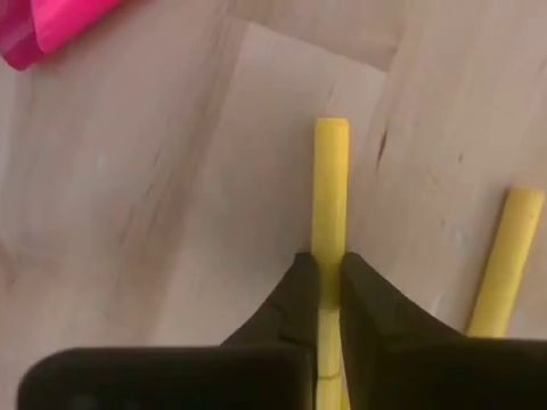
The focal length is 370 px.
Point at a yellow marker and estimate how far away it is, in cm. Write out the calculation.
Location: (525, 199)
Edges: (488, 258), (523, 268)
Apparent span = sqrt((523 - 488)^2 + (268 - 258)^2) = 36 px
True span: about 1.1 cm
Depth = focal length * true span / apparent span = 370 * 1.1 / 36 = 11.3 cm
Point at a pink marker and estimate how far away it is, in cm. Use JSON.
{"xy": [37, 24], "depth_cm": 8.3}
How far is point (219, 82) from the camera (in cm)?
9.9
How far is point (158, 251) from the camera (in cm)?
10.8
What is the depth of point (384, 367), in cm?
6.0
